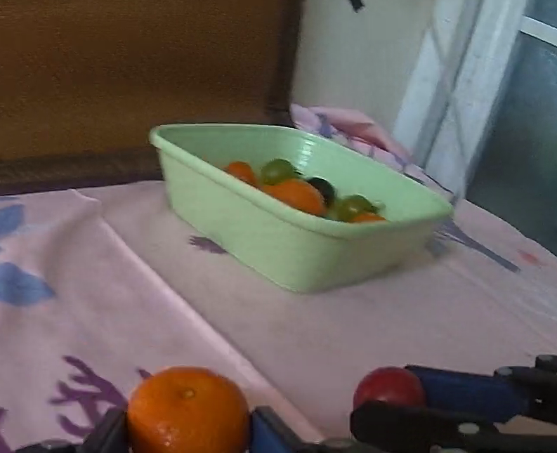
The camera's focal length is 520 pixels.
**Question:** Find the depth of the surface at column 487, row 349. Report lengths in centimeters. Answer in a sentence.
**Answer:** In this image, the depth of the surface at column 487, row 349 is roughly 30.7cm.

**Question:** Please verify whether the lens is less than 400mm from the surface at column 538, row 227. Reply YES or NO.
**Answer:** NO

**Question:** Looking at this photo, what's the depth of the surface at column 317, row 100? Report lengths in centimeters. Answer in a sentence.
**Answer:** The distance between the lens and the surface at column 317, row 100 is 63.1cm.

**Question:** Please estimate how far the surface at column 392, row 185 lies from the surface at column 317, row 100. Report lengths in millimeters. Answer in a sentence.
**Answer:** The direct distance between the surface at column 392, row 185 and the surface at column 317, row 100 works out to 260mm.

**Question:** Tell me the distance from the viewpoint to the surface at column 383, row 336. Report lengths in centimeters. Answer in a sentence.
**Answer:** The surface at column 383, row 336 is at a depth of 28.4cm.

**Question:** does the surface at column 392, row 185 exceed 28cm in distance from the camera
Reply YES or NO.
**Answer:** YES

